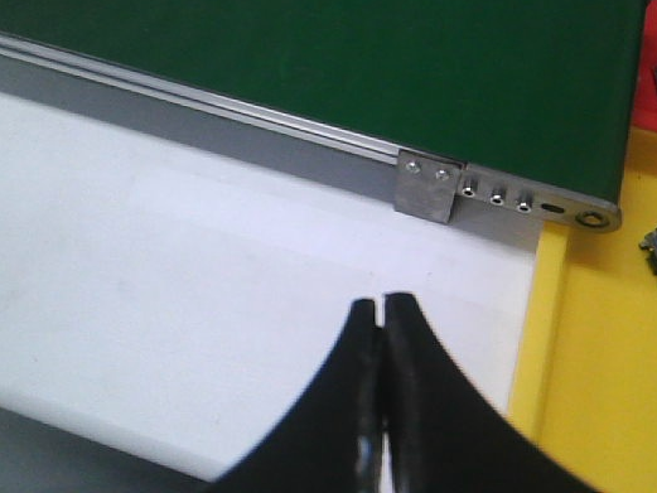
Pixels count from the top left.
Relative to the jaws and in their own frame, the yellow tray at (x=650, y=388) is 13.7 centimeters to the right, 14.7 centimeters down and 16.9 centimeters forward.
